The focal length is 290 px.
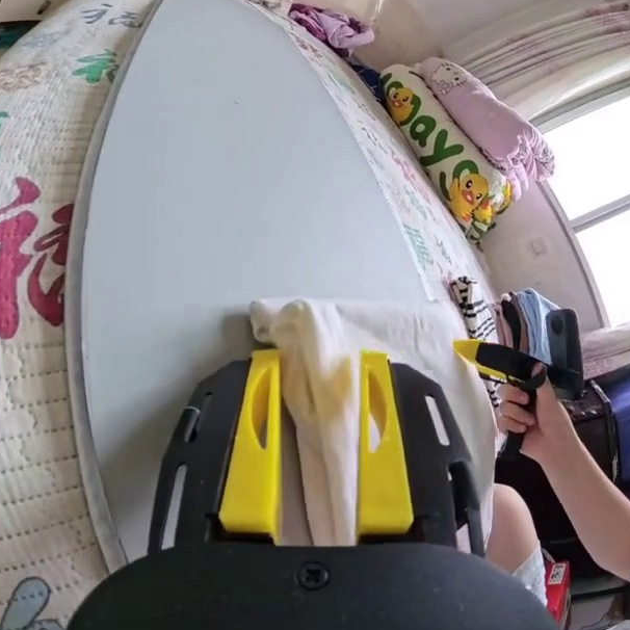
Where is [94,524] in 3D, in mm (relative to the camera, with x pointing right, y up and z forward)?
(-96, -86, 81)

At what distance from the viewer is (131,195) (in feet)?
0.51

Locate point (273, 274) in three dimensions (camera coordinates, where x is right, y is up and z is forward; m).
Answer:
(-0.030, 0.030, 0.215)

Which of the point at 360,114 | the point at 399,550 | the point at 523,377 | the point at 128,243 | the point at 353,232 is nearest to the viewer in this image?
the point at 399,550

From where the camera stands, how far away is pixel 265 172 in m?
0.27

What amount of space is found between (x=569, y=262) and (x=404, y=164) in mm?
1200

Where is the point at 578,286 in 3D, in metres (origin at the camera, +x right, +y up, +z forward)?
(1.458, 0.203, 1.222)

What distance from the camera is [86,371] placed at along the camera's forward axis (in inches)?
4.11

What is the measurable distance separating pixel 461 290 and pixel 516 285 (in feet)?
3.92

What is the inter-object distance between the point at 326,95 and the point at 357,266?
562 millimetres

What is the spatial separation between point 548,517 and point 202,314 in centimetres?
143.6

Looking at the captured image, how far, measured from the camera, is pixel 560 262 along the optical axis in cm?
129.4

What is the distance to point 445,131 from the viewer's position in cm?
111.6

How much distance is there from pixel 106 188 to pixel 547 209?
1975 millimetres

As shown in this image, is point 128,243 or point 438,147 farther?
point 438,147

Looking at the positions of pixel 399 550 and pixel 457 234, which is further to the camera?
pixel 457 234

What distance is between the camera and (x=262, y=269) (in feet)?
0.69

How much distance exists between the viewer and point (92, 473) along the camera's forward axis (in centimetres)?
8.8

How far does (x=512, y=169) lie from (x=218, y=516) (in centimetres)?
152.5

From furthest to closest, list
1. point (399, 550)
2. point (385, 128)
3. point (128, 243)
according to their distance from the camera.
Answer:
point (385, 128) → point (128, 243) → point (399, 550)

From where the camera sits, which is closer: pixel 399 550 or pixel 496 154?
pixel 399 550

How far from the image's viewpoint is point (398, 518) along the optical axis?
0.184 feet

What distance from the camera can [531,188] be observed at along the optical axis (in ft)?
4.51
